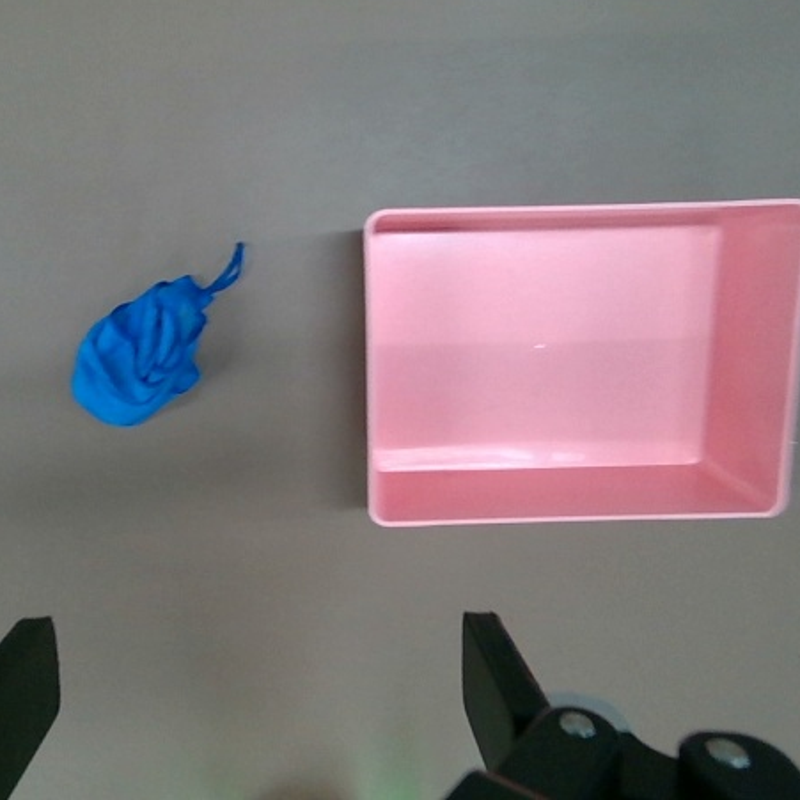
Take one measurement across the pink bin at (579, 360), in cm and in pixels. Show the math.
Actual span ≈ 32.8 cm
Edges: (368, 368), (799, 358)
Apparent span = sqrt((799 - 368)^2 + (368 - 358)^2) = 431 px
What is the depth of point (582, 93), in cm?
55.9
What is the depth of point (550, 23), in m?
0.550
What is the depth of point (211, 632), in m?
0.660
